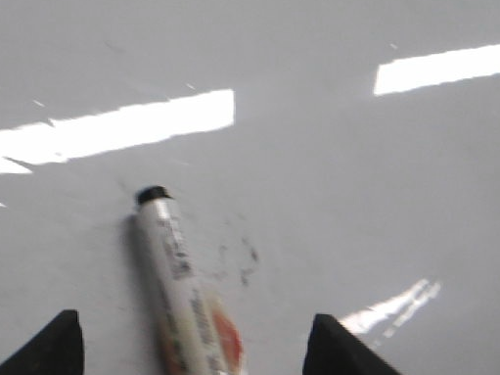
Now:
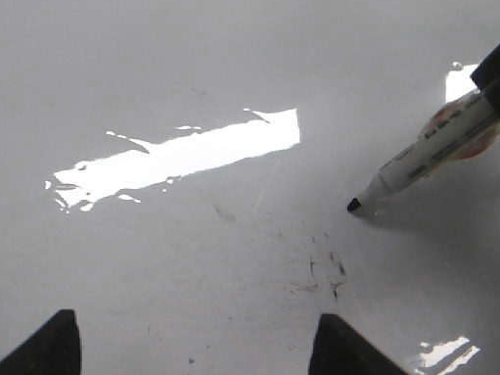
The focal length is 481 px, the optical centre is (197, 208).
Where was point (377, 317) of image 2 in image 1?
[286, 306]
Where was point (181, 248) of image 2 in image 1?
[78, 226]
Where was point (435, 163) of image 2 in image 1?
moved
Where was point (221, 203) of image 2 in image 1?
[128, 178]
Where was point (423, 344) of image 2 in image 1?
hidden
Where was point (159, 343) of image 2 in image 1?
hidden
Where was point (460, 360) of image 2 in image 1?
hidden
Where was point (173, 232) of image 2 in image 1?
[70, 208]
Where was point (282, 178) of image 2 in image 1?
[197, 154]
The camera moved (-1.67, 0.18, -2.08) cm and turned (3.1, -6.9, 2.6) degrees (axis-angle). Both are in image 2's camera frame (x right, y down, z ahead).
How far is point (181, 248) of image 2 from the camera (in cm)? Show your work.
In image 1: (78, 226)
Lens distortion: small
With the camera's turn undone = (78, 226) rotated by (-3.1, 6.9, -2.6) degrees = (139, 255)
Shift in x = 139 − 181 = -42 px
Pixels from centre = 139 − 197 = -58 px
Depth = (focal length × move right − pixels from centre × move ahead) ÷ shift = (481 × (-1.67) − (-58) × (-2.08)) ÷ (-42) = (-803.27 − 120.64) ÷ (-42) = -923.91 ÷ (-42) = 22.0 cm
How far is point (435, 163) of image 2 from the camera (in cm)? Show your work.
In image 1: it moved, so can't triangulate
Depth by eye ≈ 22.4 cm
